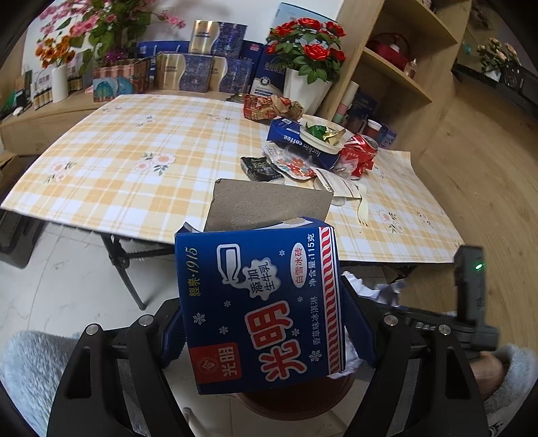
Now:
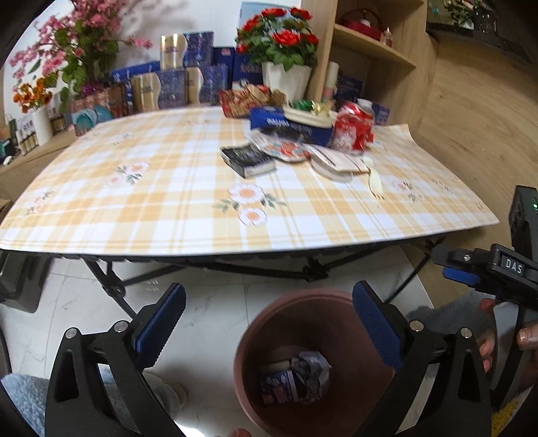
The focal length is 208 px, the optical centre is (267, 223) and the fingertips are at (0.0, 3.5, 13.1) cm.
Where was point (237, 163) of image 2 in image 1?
[254, 174]
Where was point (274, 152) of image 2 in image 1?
[285, 167]
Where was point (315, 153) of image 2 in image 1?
[318, 176]
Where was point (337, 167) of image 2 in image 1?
[334, 193]
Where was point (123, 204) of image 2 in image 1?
[153, 193]
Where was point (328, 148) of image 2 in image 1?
[330, 172]
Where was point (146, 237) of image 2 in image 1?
[175, 228]
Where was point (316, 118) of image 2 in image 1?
[326, 145]
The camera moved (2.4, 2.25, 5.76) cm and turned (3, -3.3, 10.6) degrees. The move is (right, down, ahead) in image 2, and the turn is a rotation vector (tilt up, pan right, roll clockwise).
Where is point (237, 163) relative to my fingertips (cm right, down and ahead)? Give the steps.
In image 1: (254, 174)
Lens distortion: too large to triangulate
Estimated depth ≈ 24.7 cm
Right of the camera ≈ -3.7 cm
Down from the camera ≈ -7.4 cm
Offset = (right, down, depth) - fingertips = (-3.7, -7.4, 24.7) - (0.0, 3.5, 13.1) = (-3.7, -10.9, 11.6) cm
Between the fingers? no
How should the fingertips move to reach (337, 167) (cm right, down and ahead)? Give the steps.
In image 1: (334, 193)
Lens distortion: too large to triangulate
Estimated depth ≈ 26.1 cm
Right of the camera ≈ 9.4 cm
Down from the camera ≈ -7.5 cm
Offset = (right, down, depth) - fingertips = (9.4, -7.5, 26.1) - (0.0, 3.5, 13.1) = (9.4, -11.0, 13.0) cm
Between the fingers? no
